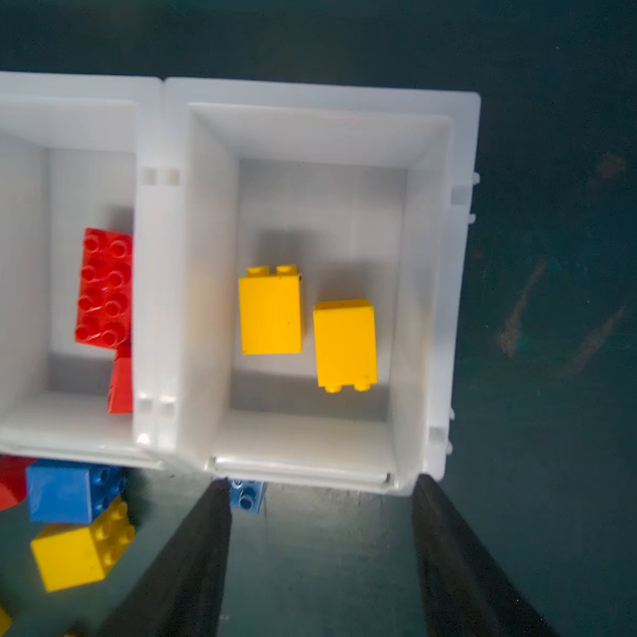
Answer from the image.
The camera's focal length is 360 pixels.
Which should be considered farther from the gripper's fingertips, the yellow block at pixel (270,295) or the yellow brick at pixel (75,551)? The yellow brick
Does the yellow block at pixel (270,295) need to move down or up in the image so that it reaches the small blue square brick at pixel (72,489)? Down
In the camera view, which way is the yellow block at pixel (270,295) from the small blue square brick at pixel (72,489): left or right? Right
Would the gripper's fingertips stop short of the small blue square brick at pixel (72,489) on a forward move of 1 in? Yes
